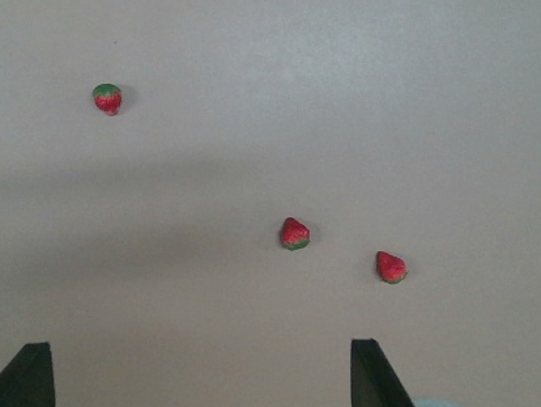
Prompt: Is point [396, 199] at less than 30 cm from the camera?
Response: no

Prompt: Please report the distance between the lens and point [76, 285]. Answer in cm. Digits only.
Response: 61.4

Prompt: Distance of point [22, 371] from camera < 7 cm?
Response: no

Prompt: How far into the scene is point [532, 111], counting from the camera? Answer in cm. Digits only.
Response: 59.8

